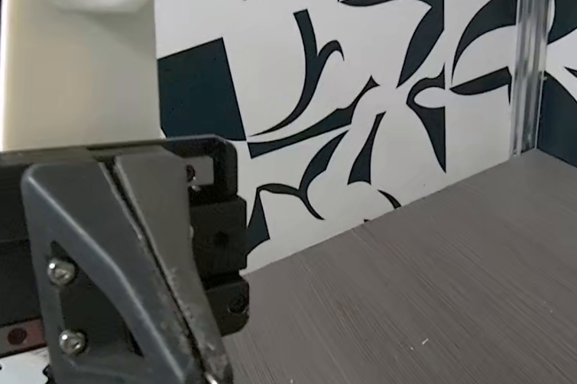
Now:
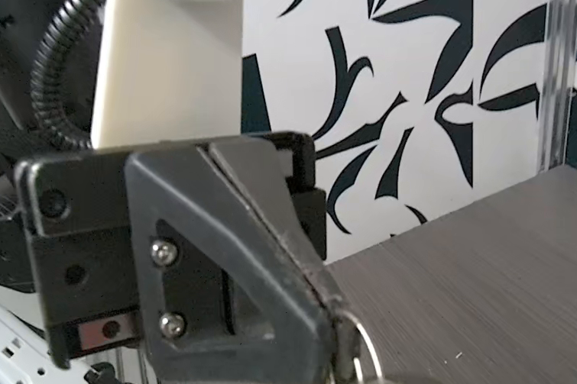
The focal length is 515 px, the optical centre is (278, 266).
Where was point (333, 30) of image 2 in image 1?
[301, 13]
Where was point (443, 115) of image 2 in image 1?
[415, 100]
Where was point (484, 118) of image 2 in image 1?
[456, 102]
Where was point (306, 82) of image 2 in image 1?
[275, 66]
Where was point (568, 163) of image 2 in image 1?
[539, 148]
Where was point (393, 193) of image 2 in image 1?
[365, 178]
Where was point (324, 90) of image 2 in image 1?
[293, 74]
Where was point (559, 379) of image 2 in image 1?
[521, 364]
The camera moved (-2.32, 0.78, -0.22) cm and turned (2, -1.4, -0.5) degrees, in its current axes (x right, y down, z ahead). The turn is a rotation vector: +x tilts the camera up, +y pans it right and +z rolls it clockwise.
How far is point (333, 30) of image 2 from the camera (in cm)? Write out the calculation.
In image 1: (301, 13)
Lens distortion: small, but non-square pixels can throw off triangulation
Depth ≈ 69.0 cm
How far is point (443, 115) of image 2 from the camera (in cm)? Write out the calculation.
In image 1: (415, 100)
Lens distortion: small, but non-square pixels can throw off triangulation
Depth ≈ 80.8 cm
